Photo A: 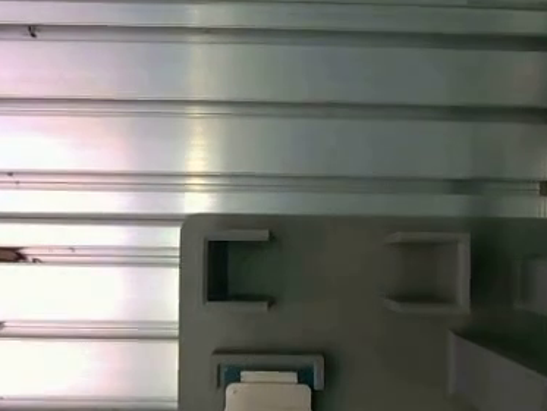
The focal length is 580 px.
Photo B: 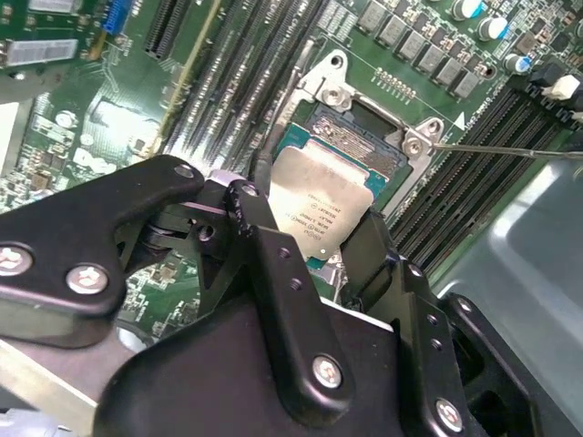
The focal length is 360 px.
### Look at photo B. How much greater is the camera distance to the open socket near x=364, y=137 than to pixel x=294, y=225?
2.3 cm.

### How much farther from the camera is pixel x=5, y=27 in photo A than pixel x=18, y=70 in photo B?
21.6 cm.

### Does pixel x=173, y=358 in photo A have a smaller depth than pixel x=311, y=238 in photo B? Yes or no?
No.

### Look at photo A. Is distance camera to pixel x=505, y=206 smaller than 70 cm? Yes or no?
Yes.

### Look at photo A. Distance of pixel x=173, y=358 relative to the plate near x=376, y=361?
10.7 cm.

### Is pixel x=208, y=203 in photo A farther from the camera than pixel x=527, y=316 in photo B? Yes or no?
Yes.

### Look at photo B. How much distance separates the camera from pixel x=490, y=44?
15.6 cm.

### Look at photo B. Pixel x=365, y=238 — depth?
14.0 cm.

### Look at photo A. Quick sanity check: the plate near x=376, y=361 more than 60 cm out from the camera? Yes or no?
No.

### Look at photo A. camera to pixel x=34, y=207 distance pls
31.5 cm.

